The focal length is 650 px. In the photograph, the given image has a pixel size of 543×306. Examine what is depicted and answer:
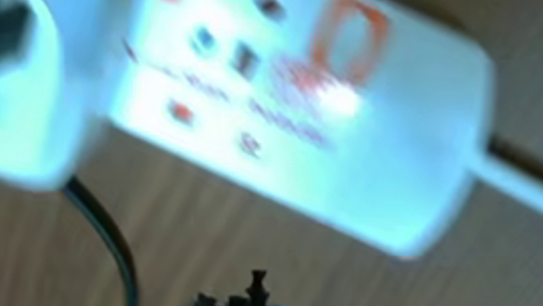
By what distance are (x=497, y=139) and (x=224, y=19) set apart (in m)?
0.09

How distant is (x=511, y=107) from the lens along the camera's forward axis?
200 millimetres

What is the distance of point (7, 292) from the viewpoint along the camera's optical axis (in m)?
0.26

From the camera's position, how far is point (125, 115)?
19.1 cm

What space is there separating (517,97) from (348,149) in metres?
0.06

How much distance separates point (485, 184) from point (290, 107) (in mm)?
73

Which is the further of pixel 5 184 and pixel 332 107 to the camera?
pixel 5 184

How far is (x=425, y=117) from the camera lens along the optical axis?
178 mm

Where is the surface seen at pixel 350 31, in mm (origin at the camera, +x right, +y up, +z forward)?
(21, 33, 174)

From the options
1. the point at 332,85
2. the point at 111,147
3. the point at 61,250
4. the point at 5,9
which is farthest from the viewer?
the point at 61,250

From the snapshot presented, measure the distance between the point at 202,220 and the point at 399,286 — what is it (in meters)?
0.07

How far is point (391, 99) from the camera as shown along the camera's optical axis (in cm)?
17.7

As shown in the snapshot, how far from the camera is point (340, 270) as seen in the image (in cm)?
23.2

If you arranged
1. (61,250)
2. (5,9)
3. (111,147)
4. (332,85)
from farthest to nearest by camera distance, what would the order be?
(61,250), (111,147), (332,85), (5,9)

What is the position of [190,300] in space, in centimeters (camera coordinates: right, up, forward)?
(-3.0, -5.4, 24.5)

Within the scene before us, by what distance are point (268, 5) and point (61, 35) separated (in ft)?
0.18

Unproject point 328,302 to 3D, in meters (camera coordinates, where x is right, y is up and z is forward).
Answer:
(0.020, -0.053, 0.237)

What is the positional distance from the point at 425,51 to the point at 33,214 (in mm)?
152

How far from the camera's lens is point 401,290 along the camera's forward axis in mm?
232

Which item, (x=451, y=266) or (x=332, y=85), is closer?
(x=332, y=85)

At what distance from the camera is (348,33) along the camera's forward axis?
174mm

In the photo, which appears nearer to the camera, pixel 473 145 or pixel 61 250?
pixel 473 145

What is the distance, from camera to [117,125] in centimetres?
22.0
